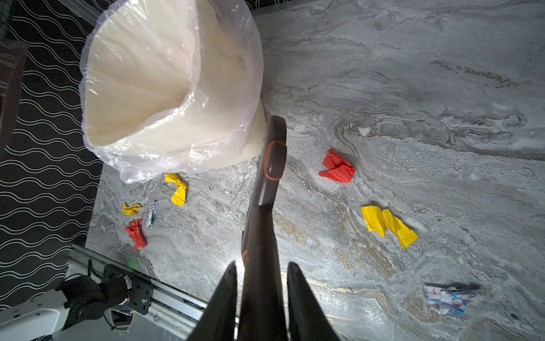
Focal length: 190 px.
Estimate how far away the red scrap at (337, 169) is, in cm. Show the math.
Real span: about 4.6 cm
Edges: (333, 180), (342, 157)
Span in pixels = sqrt((342 - 333)^2 + (180 - 157)^2) = 25 px
Depth = focal length * real span / span in pixels = 190 * 4.6 / 25 = 35.0 cm
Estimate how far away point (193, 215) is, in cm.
50.0
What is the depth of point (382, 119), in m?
0.372
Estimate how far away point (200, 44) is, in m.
0.211
